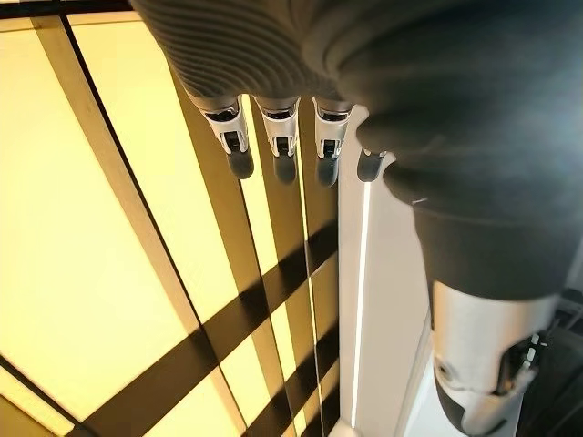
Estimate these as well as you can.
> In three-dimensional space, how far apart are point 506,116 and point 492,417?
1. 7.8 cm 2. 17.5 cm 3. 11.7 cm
3
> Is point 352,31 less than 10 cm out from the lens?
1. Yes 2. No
1
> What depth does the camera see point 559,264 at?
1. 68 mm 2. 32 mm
1
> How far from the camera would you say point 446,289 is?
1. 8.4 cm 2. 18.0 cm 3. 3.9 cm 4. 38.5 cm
1
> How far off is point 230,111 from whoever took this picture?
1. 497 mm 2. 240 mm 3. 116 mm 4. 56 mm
3
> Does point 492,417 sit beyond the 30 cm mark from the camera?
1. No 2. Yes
1
